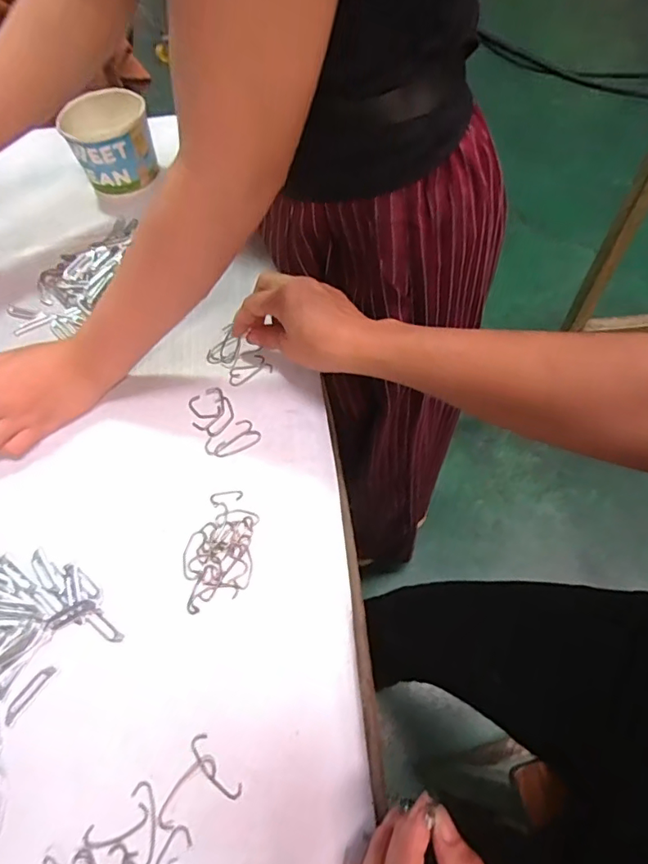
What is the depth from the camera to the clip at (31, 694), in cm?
32.9
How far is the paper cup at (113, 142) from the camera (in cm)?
57.4
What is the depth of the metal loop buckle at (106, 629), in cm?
34.9
